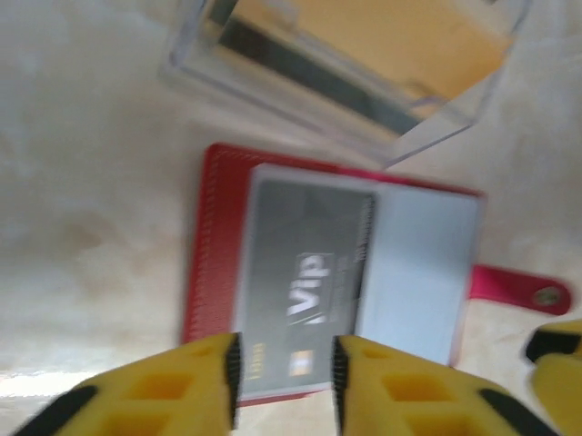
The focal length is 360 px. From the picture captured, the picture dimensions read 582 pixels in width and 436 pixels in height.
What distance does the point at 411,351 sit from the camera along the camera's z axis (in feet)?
0.597

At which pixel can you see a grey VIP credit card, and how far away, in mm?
(304, 273), 147 mm

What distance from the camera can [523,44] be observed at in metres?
0.208

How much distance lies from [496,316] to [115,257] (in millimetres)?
225

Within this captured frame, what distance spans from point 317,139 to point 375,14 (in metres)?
0.053

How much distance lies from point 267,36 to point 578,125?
0.803ft

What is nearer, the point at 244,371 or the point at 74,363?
the point at 74,363

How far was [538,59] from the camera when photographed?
0.216m

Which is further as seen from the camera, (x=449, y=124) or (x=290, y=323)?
(x=449, y=124)

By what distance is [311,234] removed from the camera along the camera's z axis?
0.480 feet

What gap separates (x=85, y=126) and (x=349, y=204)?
0.339 ft

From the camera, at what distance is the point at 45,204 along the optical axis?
11.2 centimetres

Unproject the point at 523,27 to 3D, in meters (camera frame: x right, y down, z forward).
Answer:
(0.139, -0.113, 0.206)

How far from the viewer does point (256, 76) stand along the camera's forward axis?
0.133 meters

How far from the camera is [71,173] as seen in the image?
115 mm

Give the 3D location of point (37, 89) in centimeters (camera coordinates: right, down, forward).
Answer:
(-7.6, -4.0, 10.8)

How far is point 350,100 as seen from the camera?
0.455 feet

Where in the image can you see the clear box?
[356, 64]

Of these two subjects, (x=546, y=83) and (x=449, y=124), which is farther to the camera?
(x=546, y=83)
